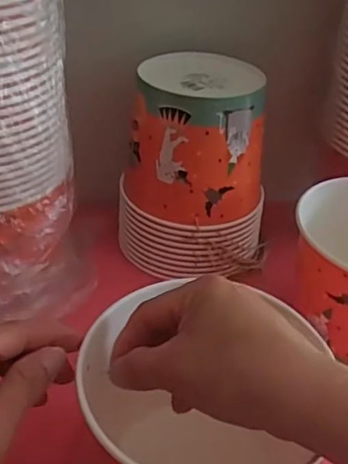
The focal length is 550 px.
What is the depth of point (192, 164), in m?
0.519
